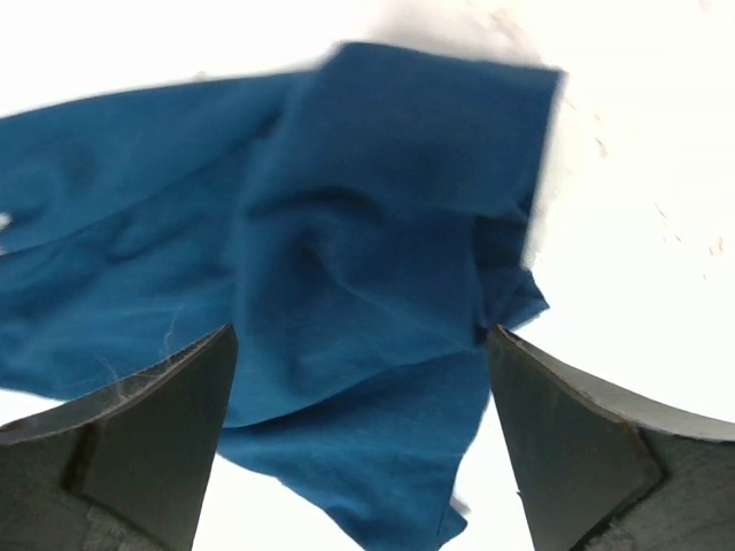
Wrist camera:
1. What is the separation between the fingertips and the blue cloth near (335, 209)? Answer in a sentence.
It measures 4.4 cm.
